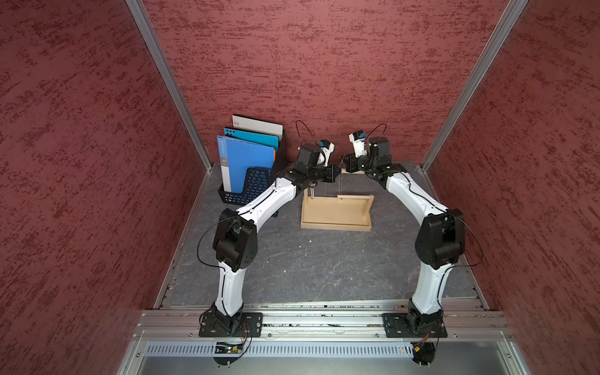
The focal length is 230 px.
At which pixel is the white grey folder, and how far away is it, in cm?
(256, 126), 99.7 cm
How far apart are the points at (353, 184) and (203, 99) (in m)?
0.795
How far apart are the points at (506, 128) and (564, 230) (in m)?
0.358
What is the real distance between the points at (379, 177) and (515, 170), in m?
0.460
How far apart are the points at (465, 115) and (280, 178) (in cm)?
86.4
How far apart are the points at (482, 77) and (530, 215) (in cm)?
54.1
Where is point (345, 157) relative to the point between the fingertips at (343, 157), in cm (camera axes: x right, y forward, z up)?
0.4, -2.0, -0.1
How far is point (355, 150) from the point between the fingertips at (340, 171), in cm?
9.8
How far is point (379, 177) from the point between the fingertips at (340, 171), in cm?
19.9
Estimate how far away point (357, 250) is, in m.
0.928
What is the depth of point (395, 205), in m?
1.086
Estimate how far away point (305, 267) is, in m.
0.883
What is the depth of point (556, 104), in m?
0.616
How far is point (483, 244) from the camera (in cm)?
85.9
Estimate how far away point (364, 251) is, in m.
0.929
